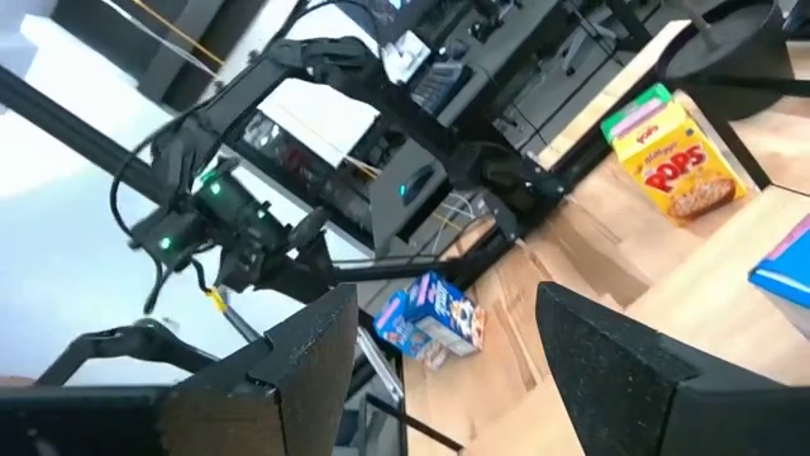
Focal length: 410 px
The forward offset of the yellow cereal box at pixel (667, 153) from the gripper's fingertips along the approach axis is 31 cm.
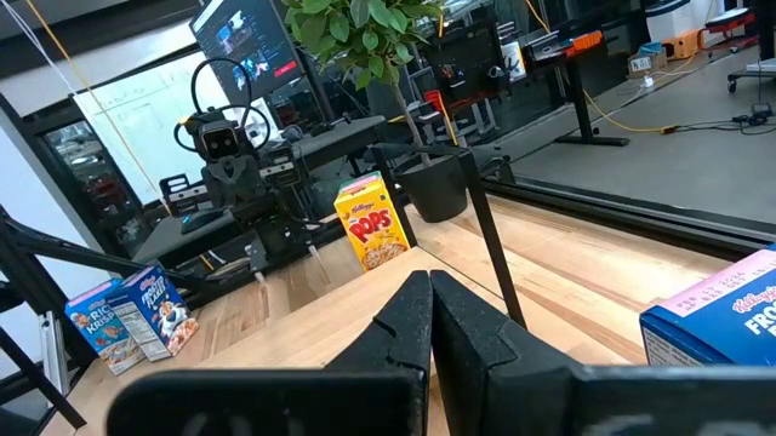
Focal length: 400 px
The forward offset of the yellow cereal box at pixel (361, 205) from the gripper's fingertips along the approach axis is 40 cm.
